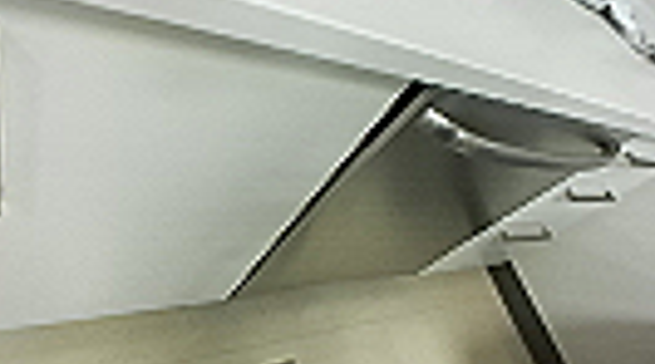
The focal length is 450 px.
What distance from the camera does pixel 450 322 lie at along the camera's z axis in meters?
1.487

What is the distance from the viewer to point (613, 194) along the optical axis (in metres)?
1.238

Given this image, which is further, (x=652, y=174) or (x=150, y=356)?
(x=652, y=174)

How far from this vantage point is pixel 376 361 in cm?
126.4

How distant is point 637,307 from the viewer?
1.272 metres

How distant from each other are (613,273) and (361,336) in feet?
2.639

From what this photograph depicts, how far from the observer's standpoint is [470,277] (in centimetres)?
166.5

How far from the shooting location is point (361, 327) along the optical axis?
4.286ft

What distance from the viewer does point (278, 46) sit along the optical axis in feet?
1.504

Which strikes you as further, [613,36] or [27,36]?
[613,36]

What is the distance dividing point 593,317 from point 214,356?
1.161 m

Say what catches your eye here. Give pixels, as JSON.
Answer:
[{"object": "stainless-steel-fronted dishwasher door", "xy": [421, 209]}]

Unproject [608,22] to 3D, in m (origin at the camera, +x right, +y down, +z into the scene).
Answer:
(0.709, -0.405, 1.096)

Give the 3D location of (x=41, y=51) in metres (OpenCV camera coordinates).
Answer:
(-0.241, -0.111, 0.397)

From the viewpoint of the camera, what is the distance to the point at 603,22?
1.074 m

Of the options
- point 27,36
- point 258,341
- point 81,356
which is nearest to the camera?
point 27,36

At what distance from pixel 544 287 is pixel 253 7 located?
1492mm

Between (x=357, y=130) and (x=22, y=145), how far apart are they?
0.380 meters
